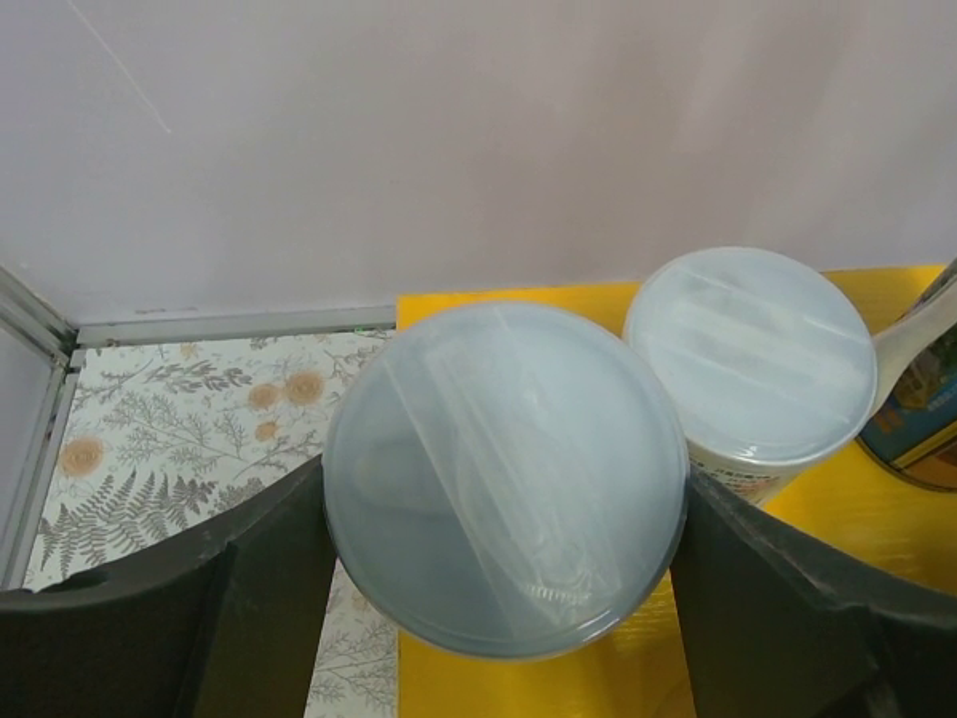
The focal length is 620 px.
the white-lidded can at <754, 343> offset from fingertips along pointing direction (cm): 3.5
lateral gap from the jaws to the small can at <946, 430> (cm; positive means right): +13.8
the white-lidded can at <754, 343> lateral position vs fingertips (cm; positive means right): +6.8
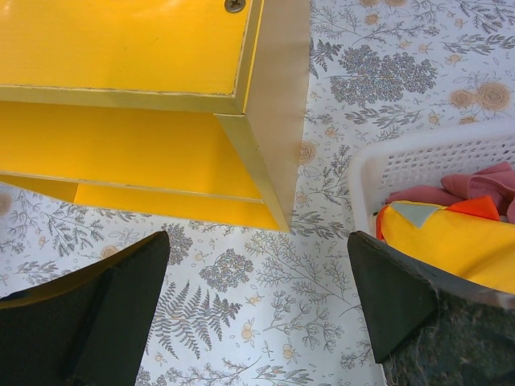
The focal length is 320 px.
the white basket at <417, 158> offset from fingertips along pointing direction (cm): 18.4
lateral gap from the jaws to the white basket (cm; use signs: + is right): +18.0
